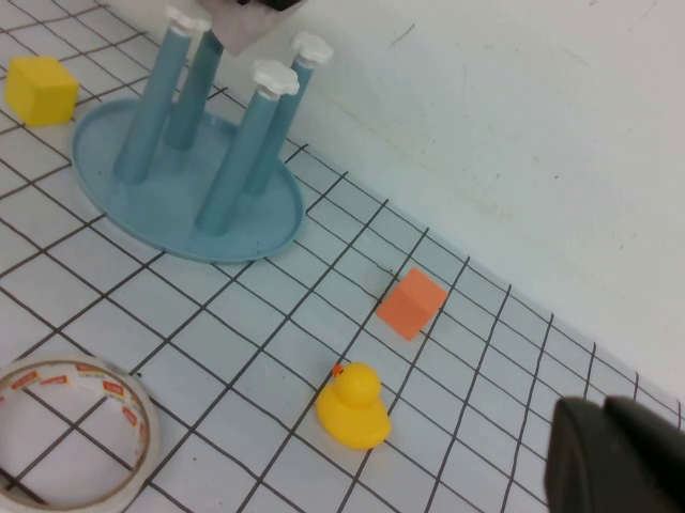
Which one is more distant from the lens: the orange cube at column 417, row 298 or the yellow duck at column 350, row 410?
orange cube

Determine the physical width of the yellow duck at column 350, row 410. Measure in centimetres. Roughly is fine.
4

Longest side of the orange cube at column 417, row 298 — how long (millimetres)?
47

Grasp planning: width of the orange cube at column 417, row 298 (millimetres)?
34

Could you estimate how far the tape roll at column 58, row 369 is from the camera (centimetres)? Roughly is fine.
34

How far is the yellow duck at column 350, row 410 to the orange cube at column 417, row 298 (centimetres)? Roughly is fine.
12

